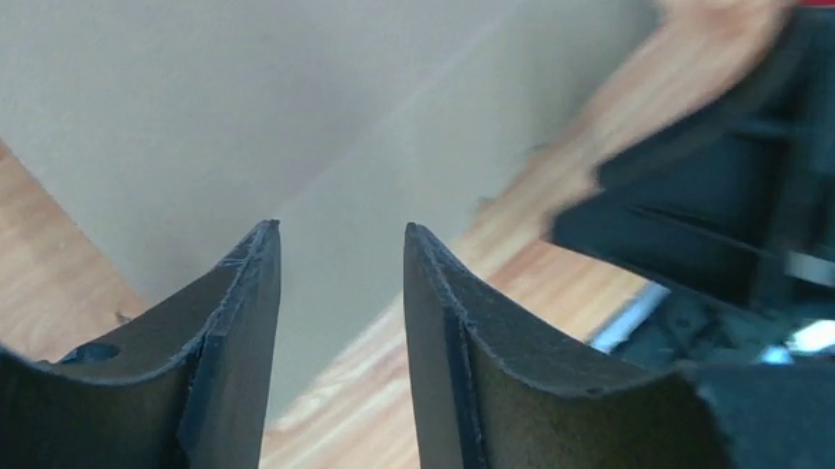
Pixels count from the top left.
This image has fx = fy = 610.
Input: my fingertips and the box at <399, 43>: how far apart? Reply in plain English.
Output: Measured from the fingertips, the box is 0.217 m away.
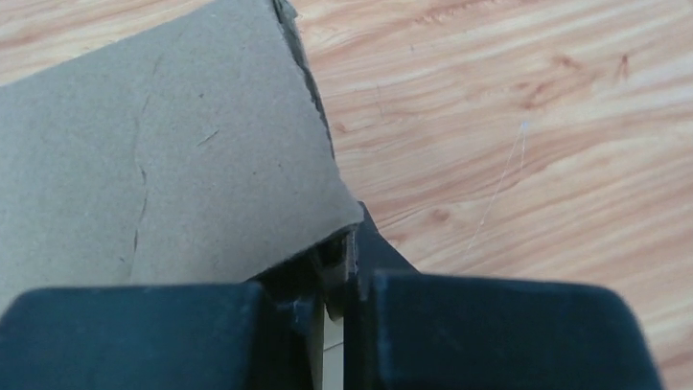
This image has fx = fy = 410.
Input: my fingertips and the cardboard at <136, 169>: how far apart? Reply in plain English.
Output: Measured from the fingertips, the cardboard is 0.068 m away.
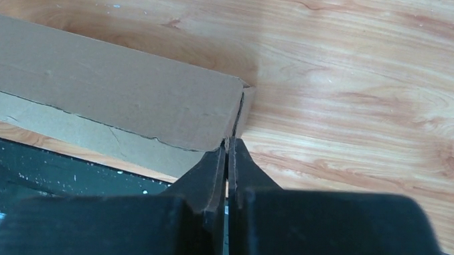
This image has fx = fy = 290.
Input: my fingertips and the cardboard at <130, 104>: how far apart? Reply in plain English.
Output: Measured from the fingertips, the cardboard is 0.048 m away.
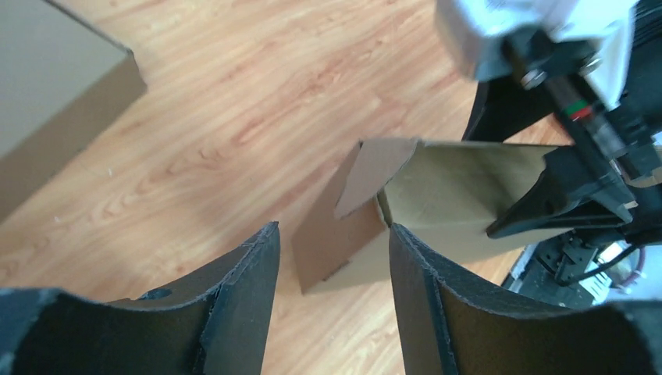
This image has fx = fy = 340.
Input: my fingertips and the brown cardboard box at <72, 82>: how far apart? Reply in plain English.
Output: Measured from the fingertips, the brown cardboard box at <72, 82> is 0.325 m away.
